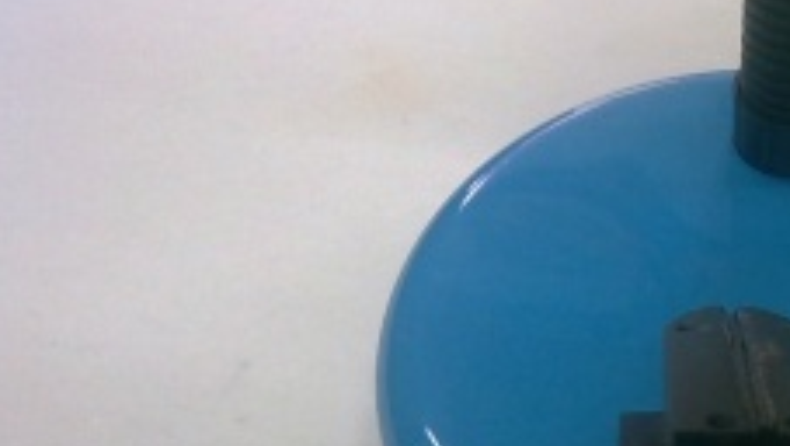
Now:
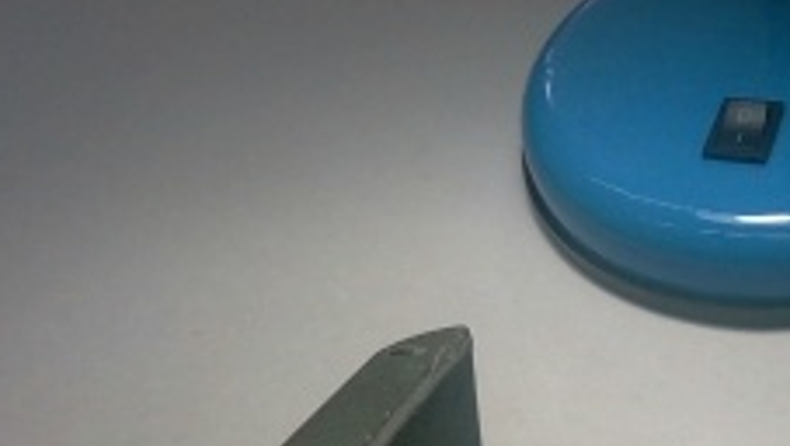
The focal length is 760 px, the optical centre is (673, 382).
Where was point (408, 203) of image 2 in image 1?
out of view
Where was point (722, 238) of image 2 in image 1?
out of view
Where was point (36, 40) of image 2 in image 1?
out of view
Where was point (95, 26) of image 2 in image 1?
out of view
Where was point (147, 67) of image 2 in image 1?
out of view
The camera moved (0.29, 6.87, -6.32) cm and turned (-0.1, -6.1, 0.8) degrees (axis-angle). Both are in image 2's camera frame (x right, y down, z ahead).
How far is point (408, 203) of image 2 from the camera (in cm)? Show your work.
Match in image 1: out of view, so can't triangulate
Depth ~ 21.7 cm
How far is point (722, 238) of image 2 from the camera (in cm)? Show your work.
Match in image 1: out of view, so can't triangulate
Depth ~ 16.8 cm
